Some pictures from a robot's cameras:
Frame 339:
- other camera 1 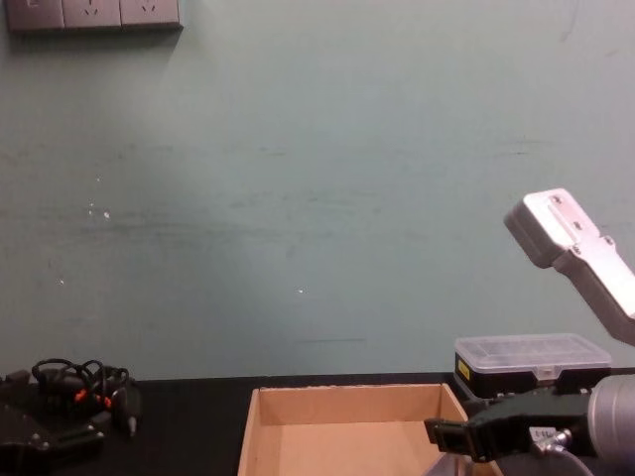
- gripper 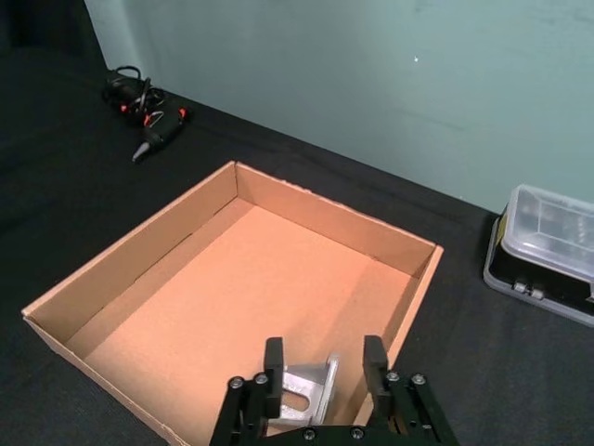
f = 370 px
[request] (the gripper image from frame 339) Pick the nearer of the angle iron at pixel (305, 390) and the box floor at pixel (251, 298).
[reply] the angle iron
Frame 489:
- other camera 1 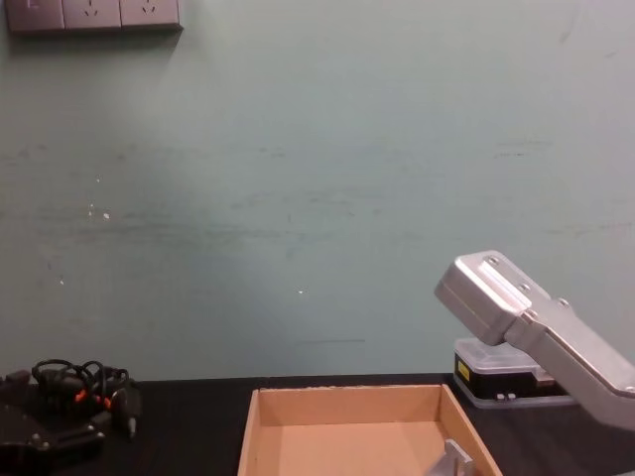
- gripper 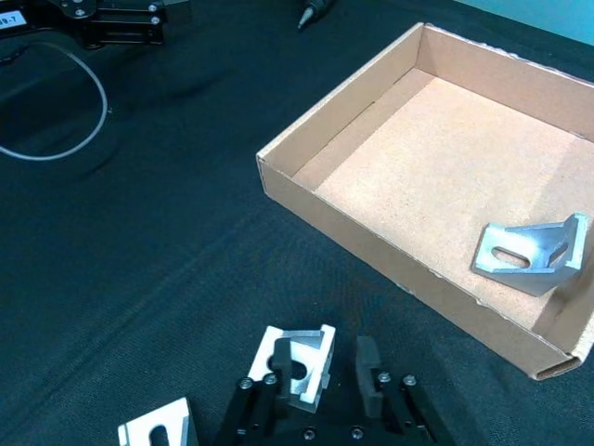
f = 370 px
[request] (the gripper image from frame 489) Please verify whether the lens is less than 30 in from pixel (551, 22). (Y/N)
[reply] Y
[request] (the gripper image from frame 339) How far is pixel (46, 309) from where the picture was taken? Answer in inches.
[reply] approx. 8.8 in
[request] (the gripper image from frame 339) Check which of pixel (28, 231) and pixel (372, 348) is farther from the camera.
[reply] pixel (28, 231)
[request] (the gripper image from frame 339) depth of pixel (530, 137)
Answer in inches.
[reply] approx. 21.8 in
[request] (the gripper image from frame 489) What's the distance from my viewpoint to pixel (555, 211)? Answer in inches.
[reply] approx. 9.6 in
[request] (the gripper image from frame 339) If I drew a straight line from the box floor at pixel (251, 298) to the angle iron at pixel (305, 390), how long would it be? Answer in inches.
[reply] approx. 3.3 in
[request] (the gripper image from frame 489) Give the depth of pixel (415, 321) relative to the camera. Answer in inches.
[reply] approx. 8.3 in
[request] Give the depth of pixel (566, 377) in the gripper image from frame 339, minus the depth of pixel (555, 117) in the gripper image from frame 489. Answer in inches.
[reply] -1.5 in
